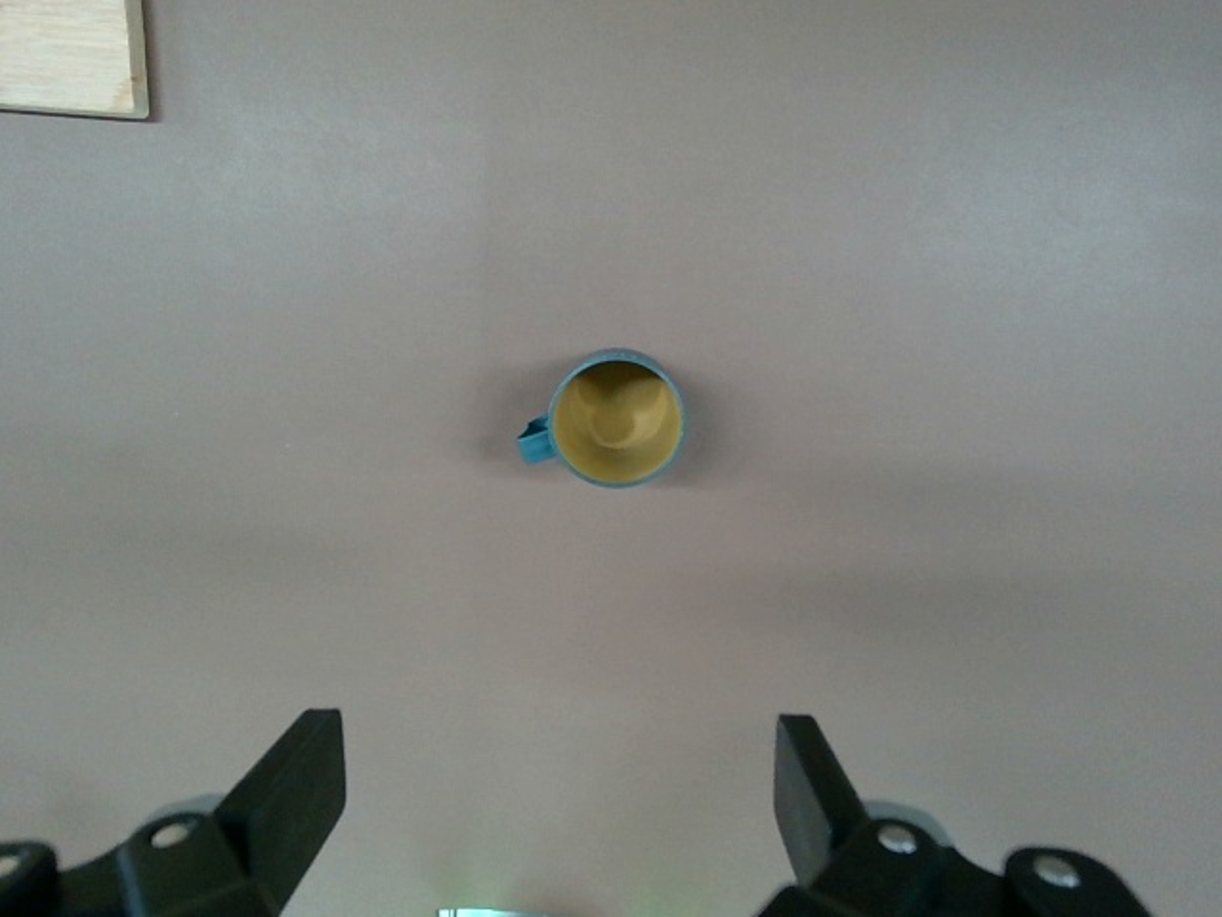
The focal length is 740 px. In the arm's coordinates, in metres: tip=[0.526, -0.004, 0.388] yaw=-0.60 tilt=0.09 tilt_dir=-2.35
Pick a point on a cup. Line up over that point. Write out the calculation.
Cup: at (613, 425)
Spot straight below the gripper: (604, 434)
Offset right in the picture ~ 0.008 m
Offset up in the picture ~ 0.006 m
Picture right, in the arm's axes = (cos(yaw), sin(yaw)) = (cos(-0.60), sin(-0.60)) = (0.825, -0.565)
Picture up, in the arm's axes = (-sin(yaw), cos(yaw)) = (0.565, 0.825)
Move = offset right * picture right + offset up * picture up = 0.008 * (0.825, -0.565) + 0.006 * (0.565, 0.825) = (0.010, 0.000) m
New position = tip + move = (0.526, -0.004) + (0.010, 0.000) = (0.536, -0.004) m
Distance to move = sqrt(0.010**2 + 0.000**2) = 0.010 m
Lined up before moving (within 0.02 m)? 0.010 < 0.02, so yes
